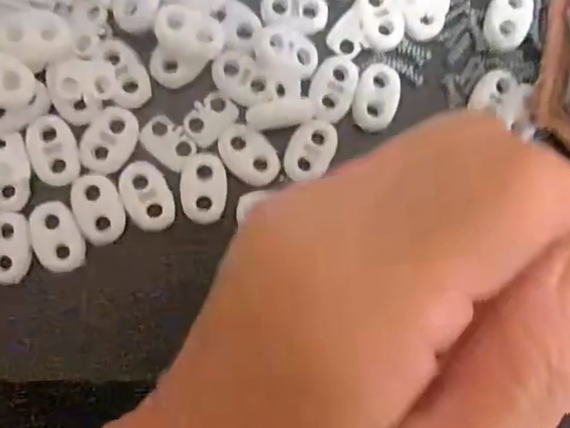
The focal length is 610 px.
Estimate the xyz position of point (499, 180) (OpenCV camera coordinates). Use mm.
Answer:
(37, -6, 105)

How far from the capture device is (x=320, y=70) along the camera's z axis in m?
0.210

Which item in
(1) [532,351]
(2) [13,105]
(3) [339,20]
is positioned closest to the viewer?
(1) [532,351]

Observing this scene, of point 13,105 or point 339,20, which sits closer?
point 13,105

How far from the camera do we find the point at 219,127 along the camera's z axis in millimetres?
207

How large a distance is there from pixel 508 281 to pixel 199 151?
0.414 ft

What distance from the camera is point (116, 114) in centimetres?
20.0

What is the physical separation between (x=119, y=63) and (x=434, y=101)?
10.7 centimetres

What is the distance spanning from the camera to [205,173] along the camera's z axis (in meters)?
0.203

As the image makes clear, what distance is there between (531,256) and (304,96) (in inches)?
4.74

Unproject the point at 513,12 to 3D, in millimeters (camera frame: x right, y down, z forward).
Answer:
(79, -69, 215)

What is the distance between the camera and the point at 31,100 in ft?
0.640

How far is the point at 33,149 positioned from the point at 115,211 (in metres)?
0.032

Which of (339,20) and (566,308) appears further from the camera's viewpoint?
(339,20)

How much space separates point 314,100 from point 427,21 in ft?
0.158

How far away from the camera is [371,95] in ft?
0.690

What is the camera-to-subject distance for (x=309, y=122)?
207 mm

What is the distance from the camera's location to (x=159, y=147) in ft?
0.666

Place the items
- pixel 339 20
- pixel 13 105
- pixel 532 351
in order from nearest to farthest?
pixel 532 351 < pixel 13 105 < pixel 339 20

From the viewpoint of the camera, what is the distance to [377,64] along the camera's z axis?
8.34 inches

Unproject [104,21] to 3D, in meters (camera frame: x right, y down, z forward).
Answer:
(-0.058, -0.061, 0.201)

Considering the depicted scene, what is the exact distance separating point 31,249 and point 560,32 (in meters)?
0.193

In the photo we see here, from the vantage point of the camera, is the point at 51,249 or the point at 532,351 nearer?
the point at 532,351
